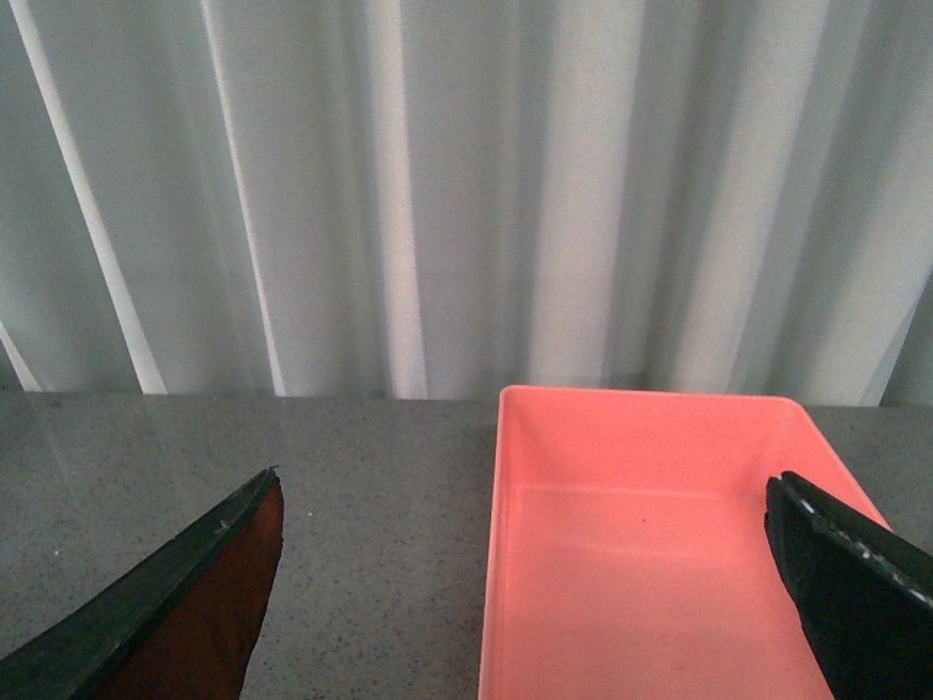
To line the gripper up with the bin at (655, 556), it needs to move 14.2 cm to the right.
Looking through the wrist camera, the vertical separation between the gripper's forward line and the bin at (655, 556) is 30.2 cm down.
